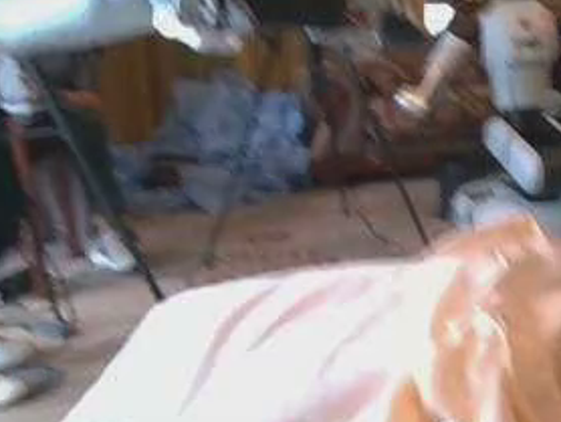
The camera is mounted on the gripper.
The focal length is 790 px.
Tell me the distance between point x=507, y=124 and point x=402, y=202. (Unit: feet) 3.7
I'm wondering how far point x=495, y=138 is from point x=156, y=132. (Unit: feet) 7.4
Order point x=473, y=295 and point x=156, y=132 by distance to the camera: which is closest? point x=473, y=295
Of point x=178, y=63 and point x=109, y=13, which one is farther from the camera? point x=178, y=63
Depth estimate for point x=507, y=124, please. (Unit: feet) 9.4
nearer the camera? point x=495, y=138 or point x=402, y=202 point x=495, y=138
